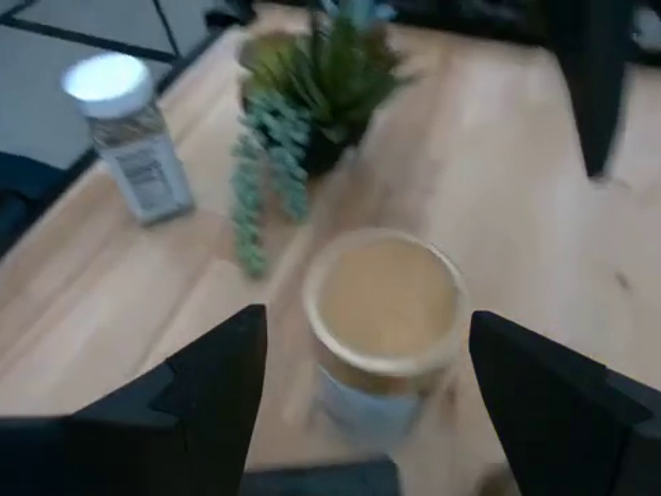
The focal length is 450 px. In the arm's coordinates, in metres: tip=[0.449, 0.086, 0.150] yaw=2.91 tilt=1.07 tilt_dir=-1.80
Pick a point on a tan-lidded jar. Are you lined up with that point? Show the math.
Tan-lidded jar: pixel (384, 306)
Spot straight below the gripper: (356, 482)
Gap right in the picture: about 0.008 m
Gap up in the picture: about 0.031 m
Picture right, in the arm's axes = (cos(yaw), sin(yaw)) = (cos(2.91), sin(2.91)) = (-0.973, 0.230)
Picture up, in the arm's axes = (-sin(yaw), cos(yaw)) = (-0.230, -0.973)
Move = gap right * picture right + gap up * picture up = 0.008 * (-0.973, 0.230) + 0.031 * (-0.230, -0.973) = (-0.015, -0.028) m
New position = tip + move = (0.449, 0.086) + (-0.015, -0.028) = (0.434, 0.058) m
Distance to move = sqrt((-0.015)^2 + (-0.028)^2) = 0.032 m
Lined up (within 0.02 m)? 0.032 >= 0.02, so no
